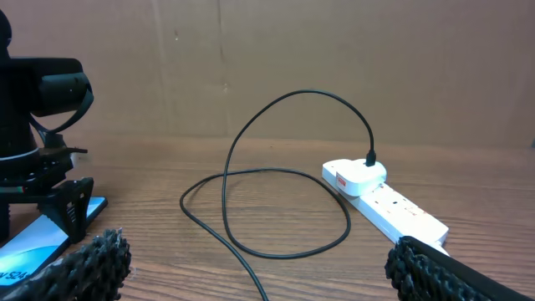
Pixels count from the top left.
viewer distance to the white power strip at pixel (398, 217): 34.1 cm.
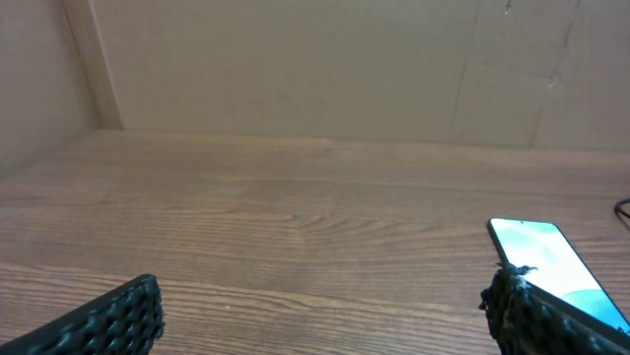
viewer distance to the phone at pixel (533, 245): 34.5 cm.
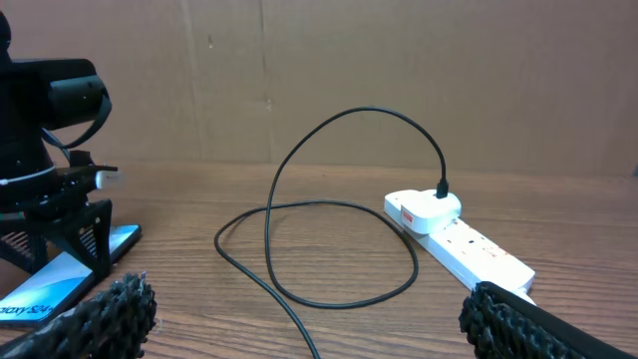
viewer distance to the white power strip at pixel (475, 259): 34.1 cm.
